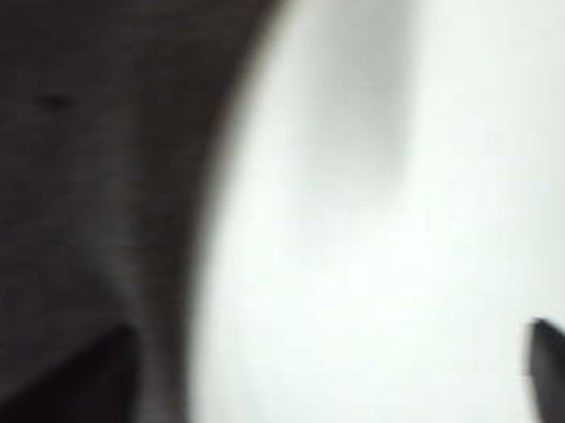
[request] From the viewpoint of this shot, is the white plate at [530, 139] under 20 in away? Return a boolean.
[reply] True
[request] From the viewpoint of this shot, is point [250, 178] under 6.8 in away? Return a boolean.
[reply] True
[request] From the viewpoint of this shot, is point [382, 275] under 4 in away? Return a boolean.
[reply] False
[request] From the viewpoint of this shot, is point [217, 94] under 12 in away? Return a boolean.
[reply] True
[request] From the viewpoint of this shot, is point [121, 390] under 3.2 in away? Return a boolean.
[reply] False
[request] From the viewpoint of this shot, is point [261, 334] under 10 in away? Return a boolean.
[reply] True
